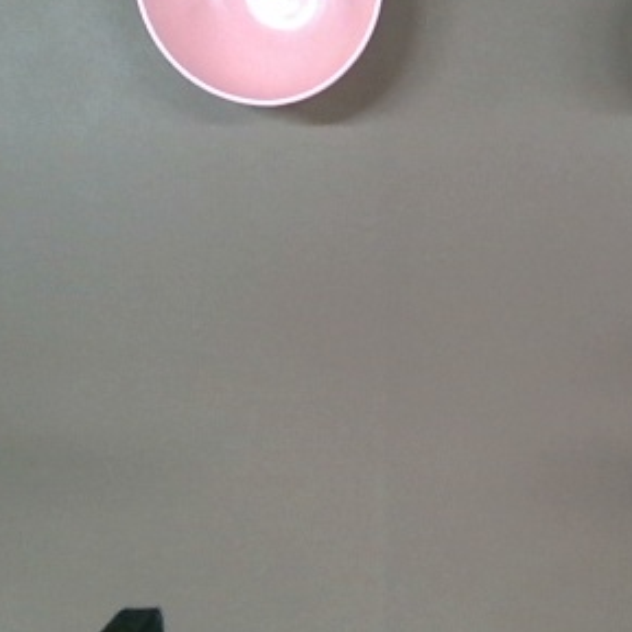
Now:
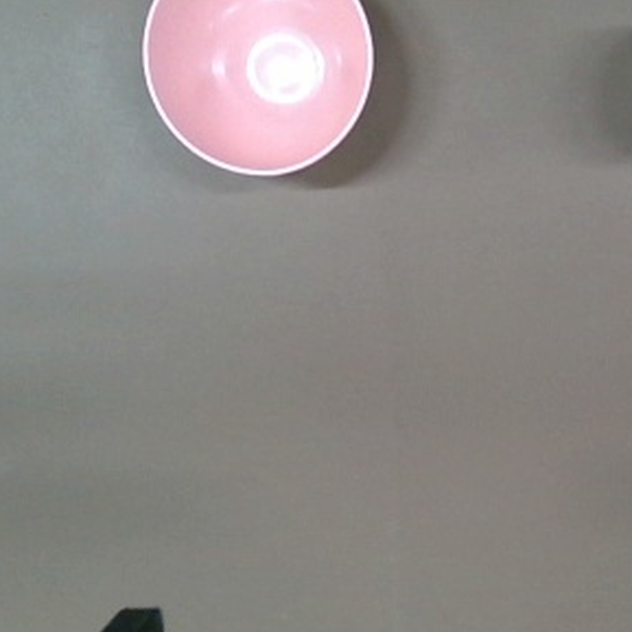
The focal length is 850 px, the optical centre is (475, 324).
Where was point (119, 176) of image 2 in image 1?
[100, 100]
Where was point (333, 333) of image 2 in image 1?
[324, 277]
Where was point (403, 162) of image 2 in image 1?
[406, 100]
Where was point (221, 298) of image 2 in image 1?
[207, 236]
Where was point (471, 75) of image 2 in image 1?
[482, 10]
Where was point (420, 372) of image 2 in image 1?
[415, 322]
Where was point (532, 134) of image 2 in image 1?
[543, 77]
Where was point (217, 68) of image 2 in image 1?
out of view
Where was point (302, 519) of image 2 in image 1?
[285, 471]
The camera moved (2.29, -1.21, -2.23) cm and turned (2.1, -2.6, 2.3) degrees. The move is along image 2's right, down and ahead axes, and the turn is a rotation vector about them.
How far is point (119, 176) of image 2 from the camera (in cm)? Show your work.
Match in image 1: (100, 100)
Lens distortion: small
With the camera's turn undone = (100, 100) rotated by (-2.1, 2.6, -2.3) degrees = (140, 151)
Shift in y = 151 − 176 = -25 px
Pixels from centre = 151 − 324 = -173 px
Depth = (focal length × move down − pixels from centre × move ahead) / shift = (850 × (-1.21) − (-173) × (-2.23)) / (-25) = (-1028.5 − 385.79) / (-25) = -1414.29 / (-25) = 56.6 cm
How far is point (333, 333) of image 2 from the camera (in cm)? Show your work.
Match in image 1: (324, 277)
Lens distortion: small
With the camera's turn undone = (324, 277) rotated by (-2.1, 2.6, -2.3) degrees = (363, 314)
Shift in x = 363 − 333 = 30 px
Pixels from centre = 363 − 475 = -112 px
Depth = (focal length × move right − pixels from centre × move ahead) / shift = (850 × 2.29 − (-112) × (-2.23)) / 30 = (1946.5 − 249.76) / 30 = 1696.74 / 30 = 56.6 cm
